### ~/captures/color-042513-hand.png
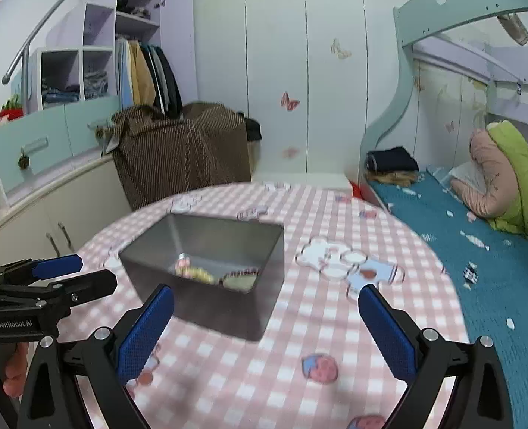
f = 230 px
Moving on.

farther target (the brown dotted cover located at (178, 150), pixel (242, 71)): Pixel (242, 71)
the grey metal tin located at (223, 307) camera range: 16.3 cm
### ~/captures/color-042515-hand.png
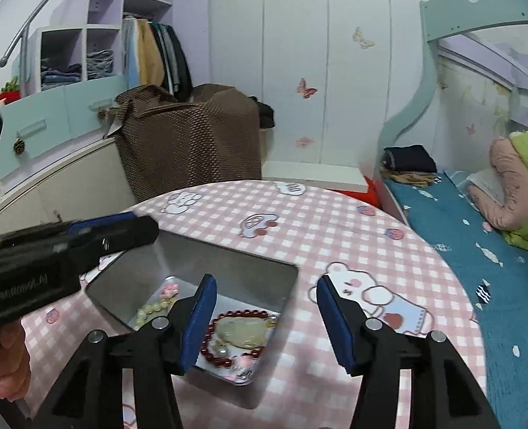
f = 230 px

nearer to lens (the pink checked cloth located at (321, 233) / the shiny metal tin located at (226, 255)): The shiny metal tin
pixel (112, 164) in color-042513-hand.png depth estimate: 87.7 cm
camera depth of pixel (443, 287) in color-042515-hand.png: 20.0 cm
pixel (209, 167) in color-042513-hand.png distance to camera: 84.9 cm
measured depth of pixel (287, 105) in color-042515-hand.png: 132.8 cm
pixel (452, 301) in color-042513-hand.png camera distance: 17.8 cm
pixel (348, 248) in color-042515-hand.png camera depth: 27.2 cm
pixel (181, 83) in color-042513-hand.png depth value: 131.4 cm
